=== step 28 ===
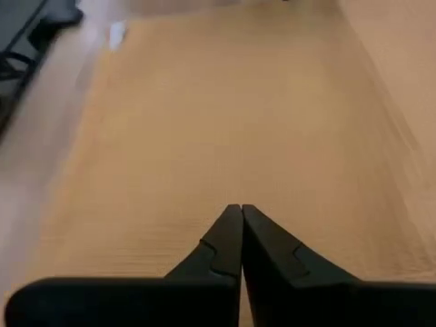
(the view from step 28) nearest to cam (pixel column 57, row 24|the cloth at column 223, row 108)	the cloth at column 223, row 108
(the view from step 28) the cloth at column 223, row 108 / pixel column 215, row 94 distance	1.5 centimeters
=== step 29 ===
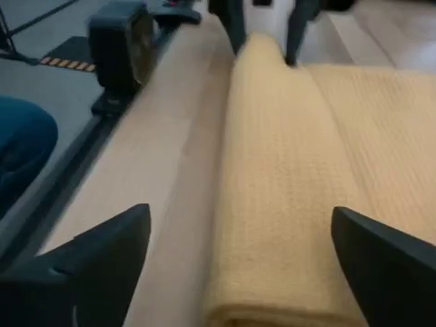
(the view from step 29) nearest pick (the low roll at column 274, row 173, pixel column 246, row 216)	pixel column 246, row 216
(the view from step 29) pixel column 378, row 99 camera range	24.3 centimeters
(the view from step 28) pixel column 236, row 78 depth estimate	19.7 centimeters
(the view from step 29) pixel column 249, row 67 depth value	22.3 centimeters
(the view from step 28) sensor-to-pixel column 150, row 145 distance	17.9 centimeters
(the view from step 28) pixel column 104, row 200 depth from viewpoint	16.1 centimeters
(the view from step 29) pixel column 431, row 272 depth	6.3 centimeters
